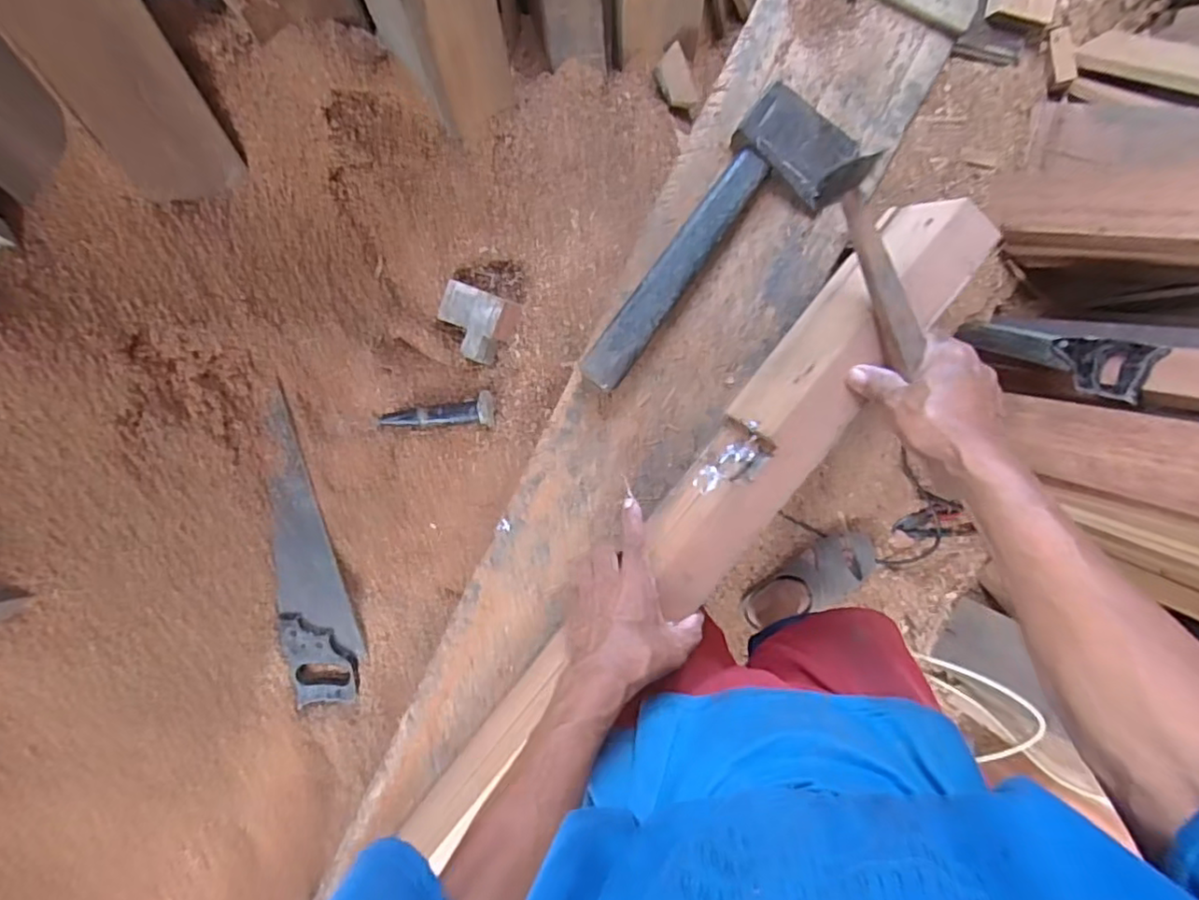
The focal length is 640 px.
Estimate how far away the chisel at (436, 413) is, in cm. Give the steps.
Edge pixels: (378, 416), (495, 413)
Real size ≈ 16.2 cm
Apparent size = √((495 − 378)² + (416 − 413)²) = 117 px
Distance = focal length × real size ÷ apparent size = 640 × 16.2 ÷ 117 = 88.6 cm
